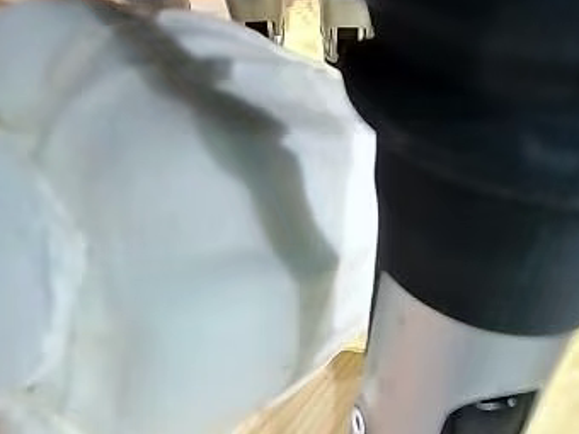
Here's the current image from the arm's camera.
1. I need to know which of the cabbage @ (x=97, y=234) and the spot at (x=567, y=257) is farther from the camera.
The cabbage @ (x=97, y=234).
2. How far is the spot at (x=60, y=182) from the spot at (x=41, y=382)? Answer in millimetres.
Approx. 34 mm.
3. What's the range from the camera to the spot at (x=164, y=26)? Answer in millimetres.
Approx. 107 mm.
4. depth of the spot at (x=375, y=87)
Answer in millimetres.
Approx. 60 mm.
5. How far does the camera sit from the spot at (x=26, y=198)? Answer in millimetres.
Approx. 88 mm.
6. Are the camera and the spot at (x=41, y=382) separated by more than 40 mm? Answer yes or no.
Yes.
